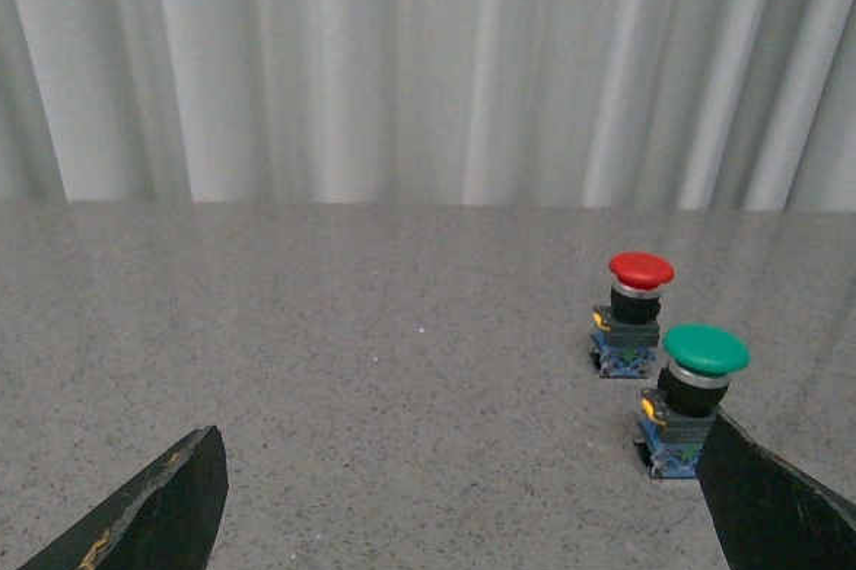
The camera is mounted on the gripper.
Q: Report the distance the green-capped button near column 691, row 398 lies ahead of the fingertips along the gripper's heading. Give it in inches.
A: 5.7 inches.
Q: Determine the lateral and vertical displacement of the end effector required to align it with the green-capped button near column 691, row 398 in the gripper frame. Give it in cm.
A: Right by 13.2 centimetres, down by 10.4 centimetres.
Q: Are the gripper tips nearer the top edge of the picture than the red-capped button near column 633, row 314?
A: No.
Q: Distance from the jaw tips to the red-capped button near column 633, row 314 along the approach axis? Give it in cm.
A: 23.5 centimetres.
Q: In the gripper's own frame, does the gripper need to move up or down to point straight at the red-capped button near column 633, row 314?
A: Down.
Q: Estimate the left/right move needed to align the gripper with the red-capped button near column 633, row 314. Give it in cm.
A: Right by 13.6 centimetres.
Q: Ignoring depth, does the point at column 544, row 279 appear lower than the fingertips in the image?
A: No.
